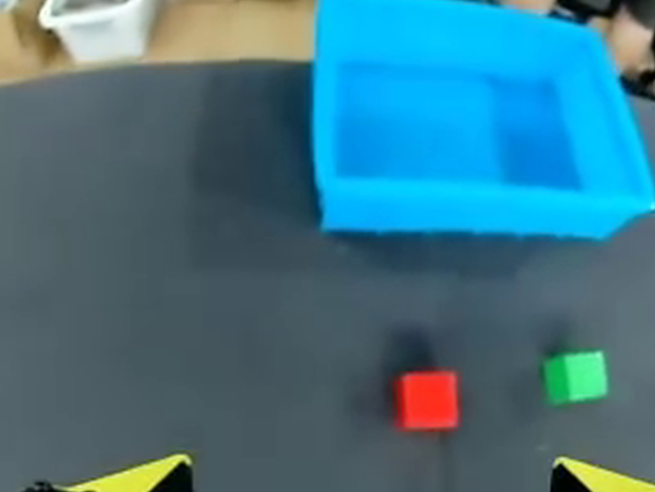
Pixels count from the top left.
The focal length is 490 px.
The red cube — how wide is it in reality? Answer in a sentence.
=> The width across the red cube works out to 38 millimetres.
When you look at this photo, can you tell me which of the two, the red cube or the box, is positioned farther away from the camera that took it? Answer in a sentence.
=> Between the red cube and the box, the object deeper in the scene is the box.
